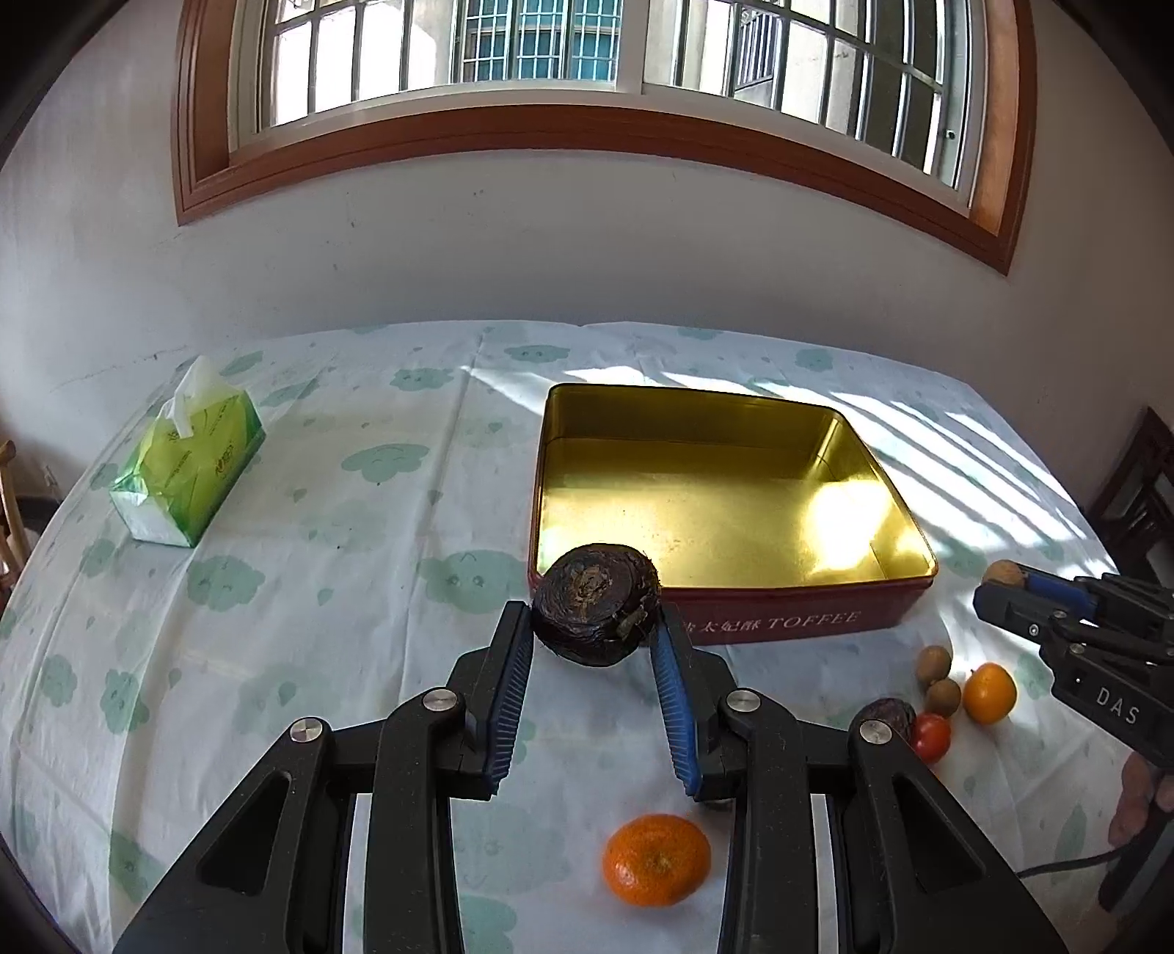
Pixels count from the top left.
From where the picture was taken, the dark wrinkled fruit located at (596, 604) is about 11.2 cm away.
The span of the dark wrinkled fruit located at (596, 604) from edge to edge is 3.4 cm.
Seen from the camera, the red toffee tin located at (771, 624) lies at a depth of 21.4 cm.
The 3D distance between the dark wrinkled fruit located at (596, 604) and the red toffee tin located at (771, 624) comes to 14.3 cm.
